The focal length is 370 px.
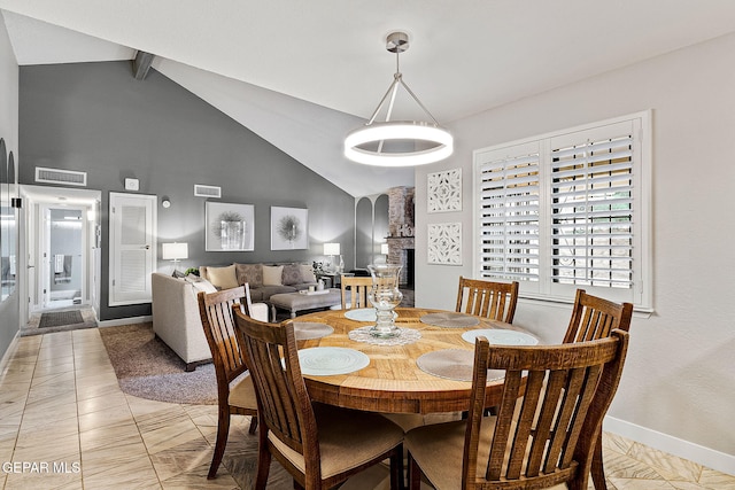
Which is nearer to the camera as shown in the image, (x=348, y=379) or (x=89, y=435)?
(x=348, y=379)

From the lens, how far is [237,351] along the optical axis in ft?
6.59

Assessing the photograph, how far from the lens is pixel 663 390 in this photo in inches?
87.4

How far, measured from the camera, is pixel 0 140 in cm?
326

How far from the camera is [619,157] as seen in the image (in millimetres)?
2377

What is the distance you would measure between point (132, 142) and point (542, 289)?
20.0 feet

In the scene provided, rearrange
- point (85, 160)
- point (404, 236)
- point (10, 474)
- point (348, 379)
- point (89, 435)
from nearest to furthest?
point (348, 379) → point (10, 474) → point (89, 435) → point (85, 160) → point (404, 236)

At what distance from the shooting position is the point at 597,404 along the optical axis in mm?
1081

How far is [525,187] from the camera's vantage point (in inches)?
114

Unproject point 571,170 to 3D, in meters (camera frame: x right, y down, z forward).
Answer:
(1.46, -0.54, 2.62)

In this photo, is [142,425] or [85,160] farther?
[85,160]

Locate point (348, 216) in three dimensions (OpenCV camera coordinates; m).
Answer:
(-0.46, -0.70, 8.87)

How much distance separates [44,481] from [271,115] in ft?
18.4

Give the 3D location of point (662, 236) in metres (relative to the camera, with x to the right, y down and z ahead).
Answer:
(1.81, -0.05, 2.25)

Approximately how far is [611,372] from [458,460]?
57 cm

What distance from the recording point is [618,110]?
7.89ft

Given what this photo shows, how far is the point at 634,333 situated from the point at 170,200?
20.9 feet

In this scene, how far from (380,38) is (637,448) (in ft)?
9.56

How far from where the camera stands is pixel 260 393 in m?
1.40

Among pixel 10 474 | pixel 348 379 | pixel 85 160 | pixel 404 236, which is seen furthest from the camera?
pixel 404 236

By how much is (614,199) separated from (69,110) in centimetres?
662

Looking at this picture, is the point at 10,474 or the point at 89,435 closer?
the point at 10,474

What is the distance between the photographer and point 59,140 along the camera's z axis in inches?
199
